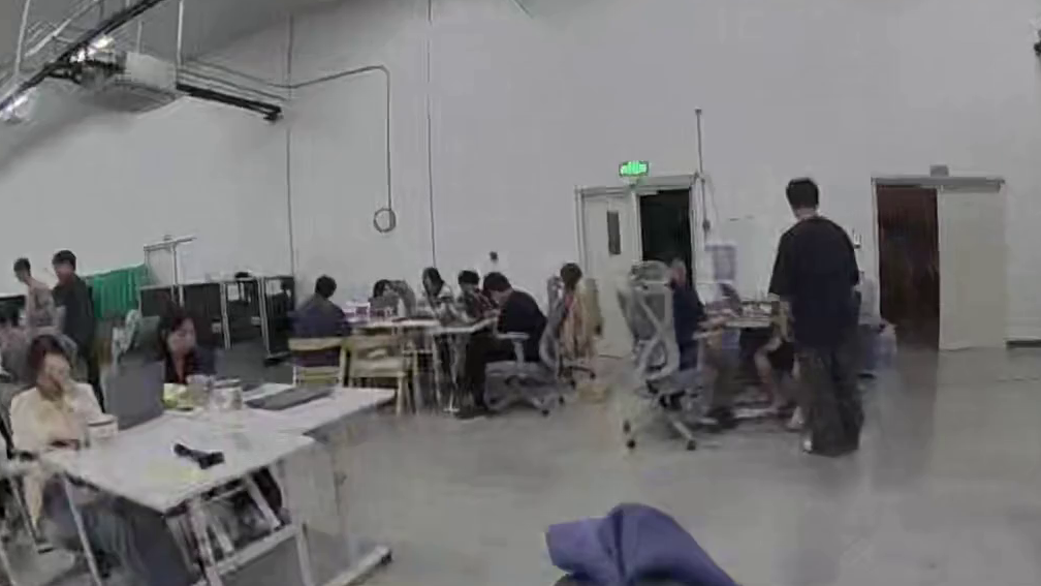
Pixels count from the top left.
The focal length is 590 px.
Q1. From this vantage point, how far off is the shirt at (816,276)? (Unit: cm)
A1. The z-distance from the camera to the shirt at (816,276) is 317.7cm.

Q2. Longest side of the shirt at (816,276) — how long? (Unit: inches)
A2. The maximum extent of the shirt at (816,276) is roughly 30.4in.

